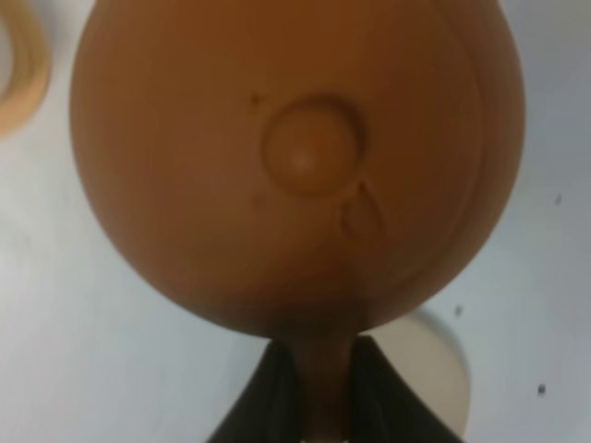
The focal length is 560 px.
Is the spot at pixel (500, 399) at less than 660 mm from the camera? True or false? true
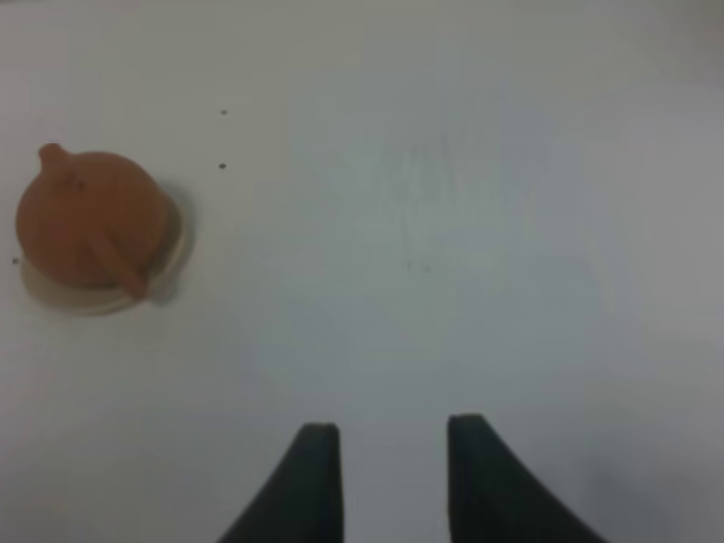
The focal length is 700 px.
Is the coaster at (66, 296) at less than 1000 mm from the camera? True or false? true
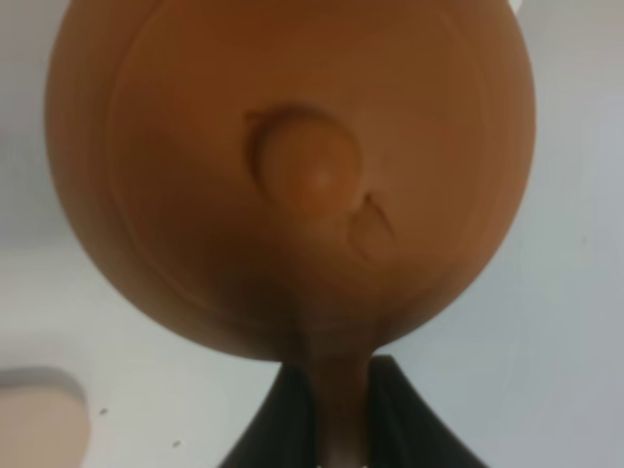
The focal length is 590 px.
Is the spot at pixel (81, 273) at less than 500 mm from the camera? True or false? true
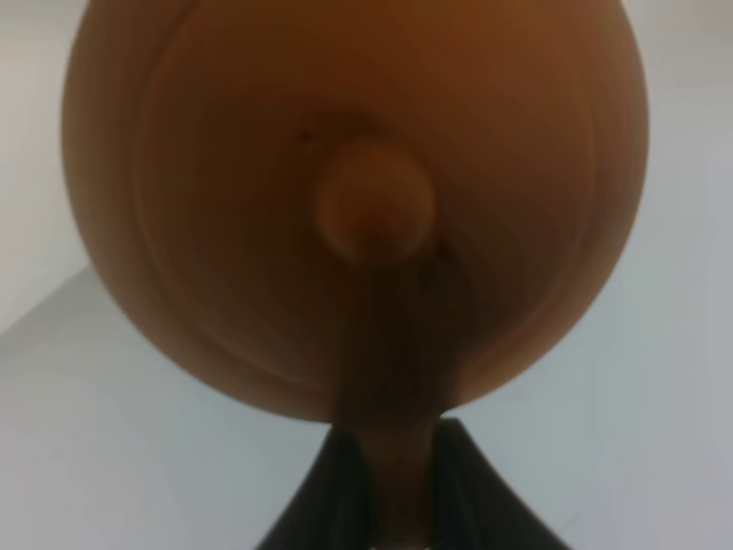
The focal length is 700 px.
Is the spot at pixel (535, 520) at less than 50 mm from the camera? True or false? false
